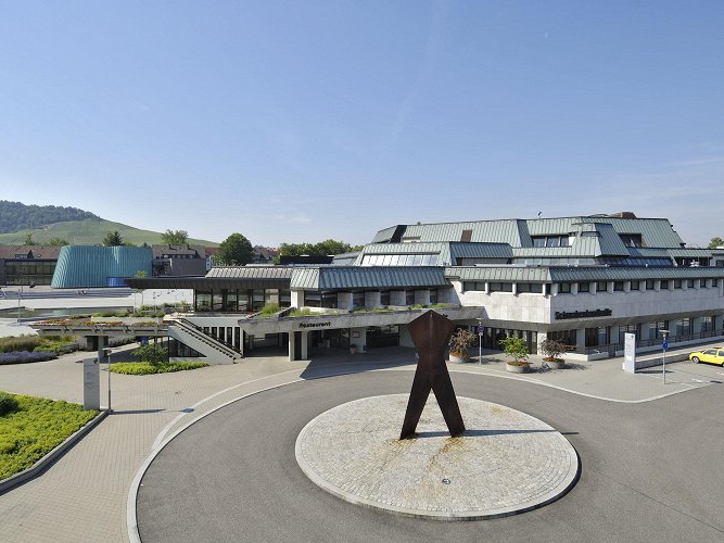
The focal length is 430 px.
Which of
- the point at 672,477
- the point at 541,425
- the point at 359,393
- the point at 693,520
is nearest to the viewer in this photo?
the point at 693,520

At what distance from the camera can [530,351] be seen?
40586mm

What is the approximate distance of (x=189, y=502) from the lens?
15.3 metres

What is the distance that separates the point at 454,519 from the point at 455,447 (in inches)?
212

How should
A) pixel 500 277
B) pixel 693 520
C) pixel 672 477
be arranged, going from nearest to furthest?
1. pixel 693 520
2. pixel 672 477
3. pixel 500 277

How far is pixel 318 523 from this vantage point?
14.0 m

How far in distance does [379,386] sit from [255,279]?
20011 millimetres

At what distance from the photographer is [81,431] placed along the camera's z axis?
21474mm

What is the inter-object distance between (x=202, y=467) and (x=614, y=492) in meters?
16.1

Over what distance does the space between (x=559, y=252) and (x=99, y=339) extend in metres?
50.8

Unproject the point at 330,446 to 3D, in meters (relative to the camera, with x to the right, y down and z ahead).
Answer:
(-1.42, 7.96, 19.52)

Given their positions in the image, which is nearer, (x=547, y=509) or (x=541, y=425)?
(x=547, y=509)

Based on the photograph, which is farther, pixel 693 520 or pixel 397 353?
pixel 397 353

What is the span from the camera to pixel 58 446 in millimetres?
19392

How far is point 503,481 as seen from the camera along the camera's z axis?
1636 centimetres

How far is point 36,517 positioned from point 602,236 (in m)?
55.3

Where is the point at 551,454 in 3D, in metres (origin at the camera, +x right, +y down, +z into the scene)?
(8.26, 7.96, 18.58)

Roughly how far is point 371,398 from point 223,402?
9.15m

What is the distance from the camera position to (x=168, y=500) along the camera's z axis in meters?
15.4

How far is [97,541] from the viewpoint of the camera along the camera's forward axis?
519 inches

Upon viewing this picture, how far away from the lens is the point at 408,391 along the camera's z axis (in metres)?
28.8

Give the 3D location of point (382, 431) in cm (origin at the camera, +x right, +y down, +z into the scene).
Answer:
(103, 796, 2134)

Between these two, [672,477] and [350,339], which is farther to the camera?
[350,339]
